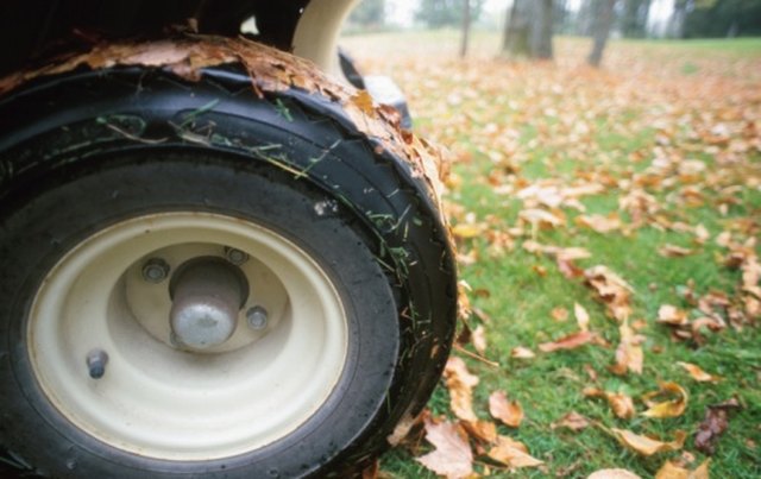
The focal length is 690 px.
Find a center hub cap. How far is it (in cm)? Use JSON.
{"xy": [206, 302], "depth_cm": 44.0}
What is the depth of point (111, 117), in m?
0.38
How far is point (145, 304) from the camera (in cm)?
48.0
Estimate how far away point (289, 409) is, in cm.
44.7
